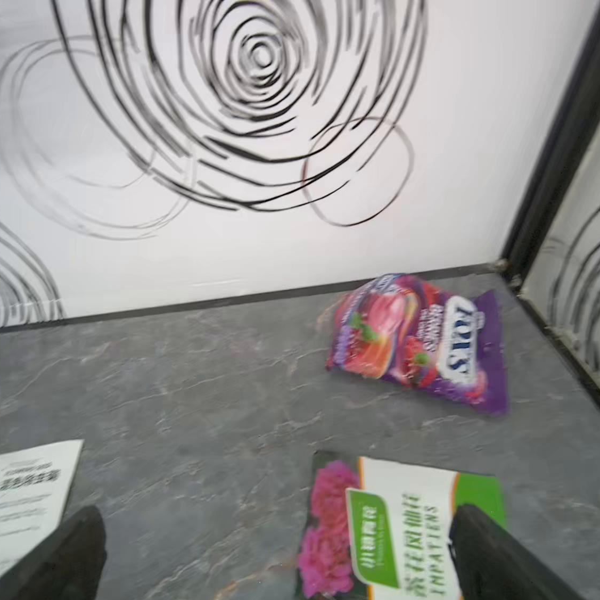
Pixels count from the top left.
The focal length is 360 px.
What advance is still needed to bring the fingertips level with the pink-on-green packet at pixel x=398, y=539?
Answer: Around 0.107 metres forward.
Lateral offset direction of the pink-on-green packet at pixel x=398, y=539 relative to the TCP: left or right?
Answer: Right!
Relative to my gripper, is the purple candy bag at pixel x=422, y=342 on the left or the right?
Answer: Right, as far as I can tell.
Using the camera on my hand, how far up or down is the pink-on-green packet at pixel x=398, y=539 from where I point?
Answer: Shift 0.167 metres down to line up.
